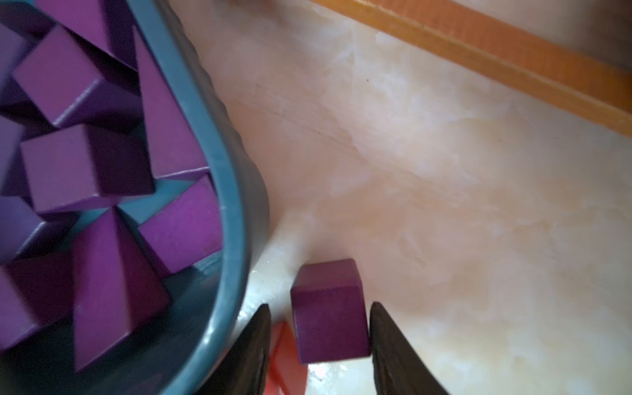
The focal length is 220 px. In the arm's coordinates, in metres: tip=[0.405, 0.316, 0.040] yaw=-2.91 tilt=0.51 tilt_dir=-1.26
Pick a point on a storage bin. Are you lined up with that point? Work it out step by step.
Storage bin: at (224, 163)
Spot straight below the gripper: (318, 316)
Offset right in the picture ≈ -0.020 m
Offset up in the picture ≈ 0.054 m
Picture right, in the arm's axes = (cos(yaw), sin(yaw)) = (cos(-2.91), sin(-2.91)) = (-0.973, -0.230)
Picture up, in the arm's axes = (-sin(yaw), cos(yaw)) = (0.230, -0.973)
Move = offset right * picture right + offset up * picture up = -0.020 * (-0.973, -0.230) + 0.054 * (0.230, -0.973) = (0.032, -0.048) m
Target = tip + move = (0.405, 0.316) + (0.032, -0.048) = (0.437, 0.268) m
Length of the move = sqrt(0.032^2 + (-0.048)^2) = 0.058 m
Lined up (within 0.02 m)? 0.058 >= 0.02, so no
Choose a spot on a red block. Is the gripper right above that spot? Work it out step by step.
Red block: at (283, 362)
Spot straight below the gripper: (318, 316)
Offset right in the picture ≈ -0.015 m
Offset up in the picture ≈ -0.019 m
Picture right, in the arm's axes = (cos(yaw), sin(yaw)) = (cos(-2.91), sin(-2.91)) = (-0.973, -0.230)
Picture up, in the arm's axes = (-sin(yaw), cos(yaw)) = (0.230, -0.973)
Move = offset right * picture right + offset up * picture up = -0.015 * (-0.973, -0.230) + (-0.019) * (0.230, -0.973) = (0.010, 0.022) m
Target = tip + move = (0.405, 0.316) + (0.010, 0.022) = (0.415, 0.338) m
Length of the move = sqrt(0.010^2 + 0.022^2) = 0.024 m
Lined up (within 0.02 m)? 0.024 >= 0.02, so no
